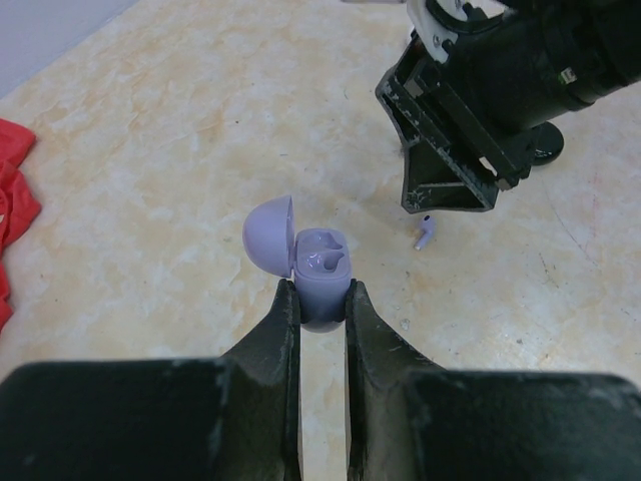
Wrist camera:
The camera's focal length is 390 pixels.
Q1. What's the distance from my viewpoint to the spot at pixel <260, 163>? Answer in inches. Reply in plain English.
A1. Approximately 15.7 in.

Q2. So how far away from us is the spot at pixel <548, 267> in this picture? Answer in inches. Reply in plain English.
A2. 13.0 in, roughly.

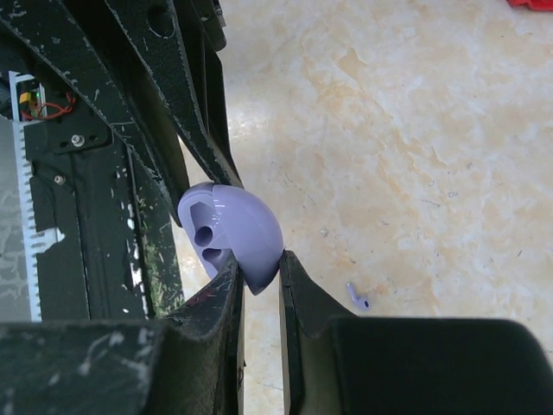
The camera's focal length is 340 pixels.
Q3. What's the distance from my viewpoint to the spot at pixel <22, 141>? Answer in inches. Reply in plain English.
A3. Approximately 15.8 in.

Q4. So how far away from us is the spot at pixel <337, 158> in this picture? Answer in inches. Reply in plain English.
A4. 15.0 in, roughly.

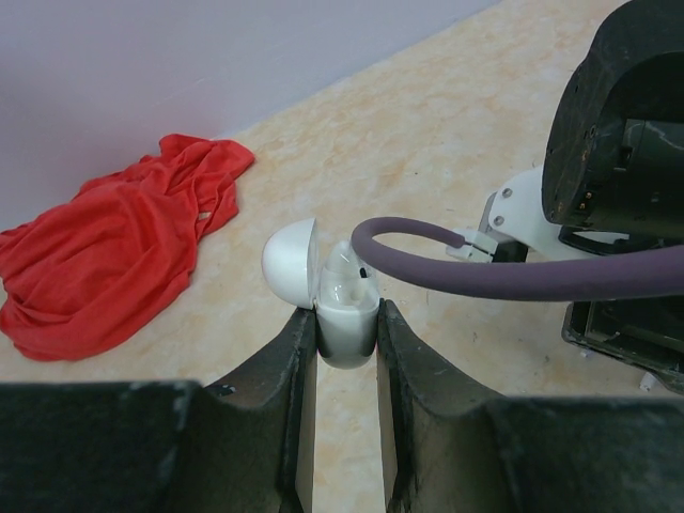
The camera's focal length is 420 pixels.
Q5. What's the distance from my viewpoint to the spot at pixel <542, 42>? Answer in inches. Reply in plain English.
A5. Approximately 22.4 in.

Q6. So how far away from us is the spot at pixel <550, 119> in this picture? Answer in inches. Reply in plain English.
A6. 18.4 in, roughly.

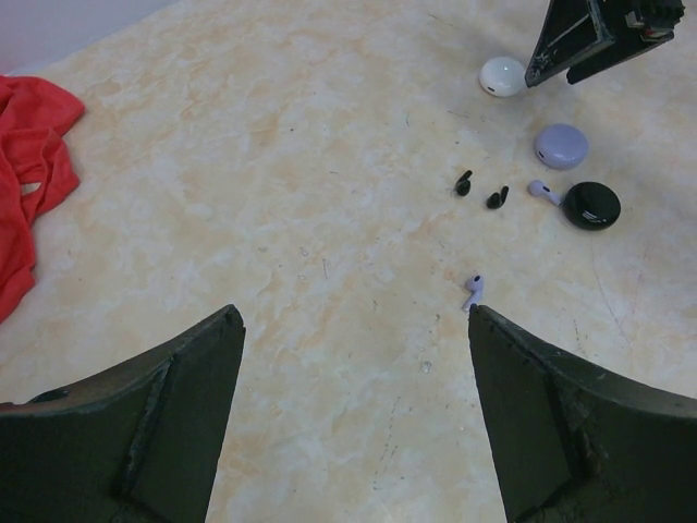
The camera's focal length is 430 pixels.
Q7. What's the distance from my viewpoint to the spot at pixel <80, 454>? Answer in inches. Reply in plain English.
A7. Approximately 2.4 in.

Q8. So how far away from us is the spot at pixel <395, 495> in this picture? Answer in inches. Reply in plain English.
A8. 12.0 in, roughly.

